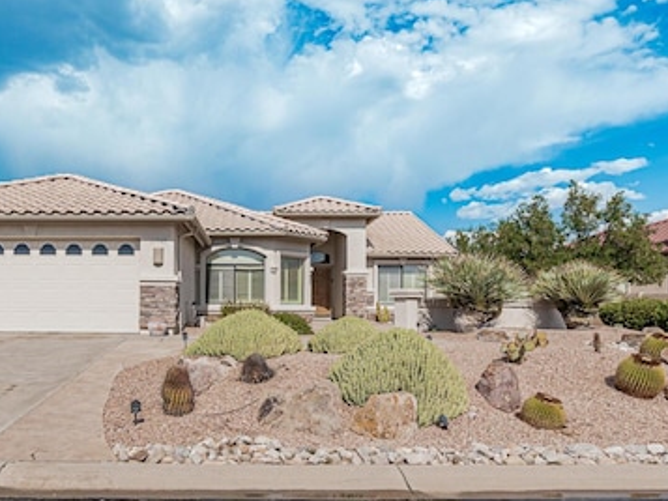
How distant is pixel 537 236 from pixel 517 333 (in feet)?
58.7

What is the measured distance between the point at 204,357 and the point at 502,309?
901 cm

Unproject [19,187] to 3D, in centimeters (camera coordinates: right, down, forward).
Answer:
(-1024, -207, 1852)

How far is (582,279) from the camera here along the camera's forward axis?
17.0m

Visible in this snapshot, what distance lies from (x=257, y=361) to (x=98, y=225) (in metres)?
10.3

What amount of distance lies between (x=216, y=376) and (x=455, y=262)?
881 cm

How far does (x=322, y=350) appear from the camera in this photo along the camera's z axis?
36.3ft

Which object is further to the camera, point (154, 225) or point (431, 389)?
point (154, 225)

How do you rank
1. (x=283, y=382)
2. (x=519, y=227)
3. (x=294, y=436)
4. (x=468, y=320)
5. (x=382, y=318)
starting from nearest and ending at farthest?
1. (x=294, y=436)
2. (x=283, y=382)
3. (x=468, y=320)
4. (x=382, y=318)
5. (x=519, y=227)

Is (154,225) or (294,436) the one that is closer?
(294,436)

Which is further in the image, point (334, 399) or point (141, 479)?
point (334, 399)

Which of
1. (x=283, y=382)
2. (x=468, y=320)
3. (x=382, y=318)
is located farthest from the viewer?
(x=382, y=318)

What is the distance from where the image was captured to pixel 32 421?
717 cm

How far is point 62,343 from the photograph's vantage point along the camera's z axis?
14.5 metres

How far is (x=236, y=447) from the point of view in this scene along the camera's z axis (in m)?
6.69

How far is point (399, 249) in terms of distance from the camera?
29.9 m

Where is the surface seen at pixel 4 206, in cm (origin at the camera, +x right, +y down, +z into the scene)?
(-979, -134, 1679)

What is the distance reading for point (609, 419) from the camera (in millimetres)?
8381

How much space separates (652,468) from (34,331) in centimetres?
1548

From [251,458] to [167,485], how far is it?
1.19m

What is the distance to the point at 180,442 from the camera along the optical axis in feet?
22.2

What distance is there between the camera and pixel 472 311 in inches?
626

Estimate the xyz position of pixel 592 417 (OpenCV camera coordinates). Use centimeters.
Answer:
(336, 225, 843)
